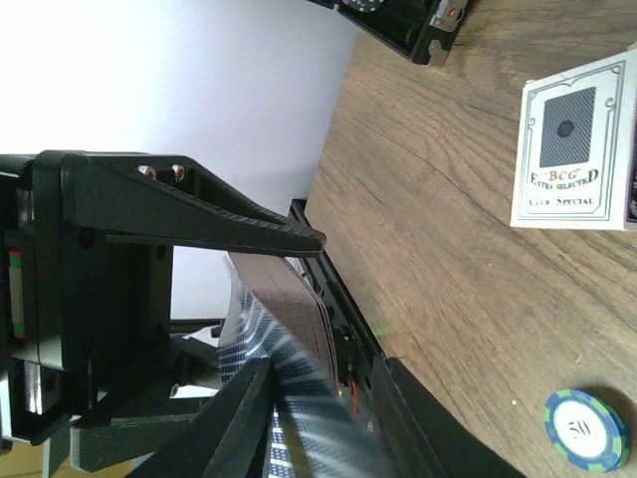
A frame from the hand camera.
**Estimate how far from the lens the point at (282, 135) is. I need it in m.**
0.597

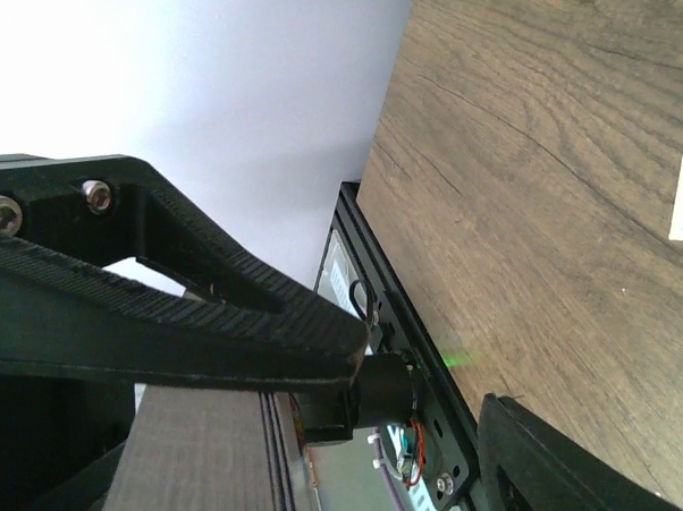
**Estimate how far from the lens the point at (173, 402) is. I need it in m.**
0.062

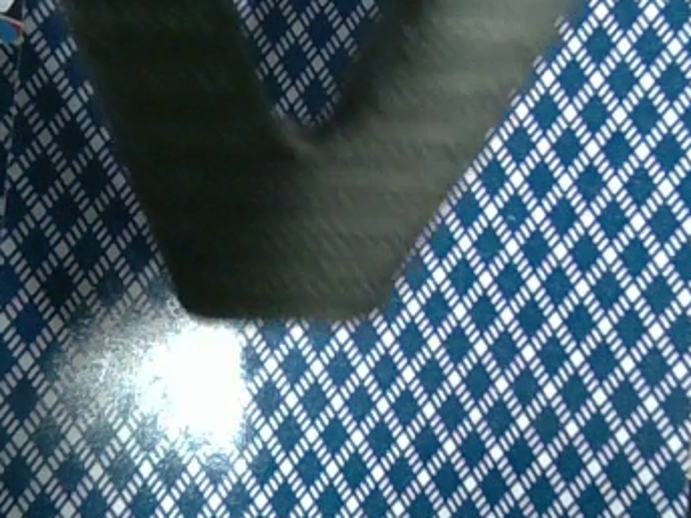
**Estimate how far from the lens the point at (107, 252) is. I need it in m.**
0.065

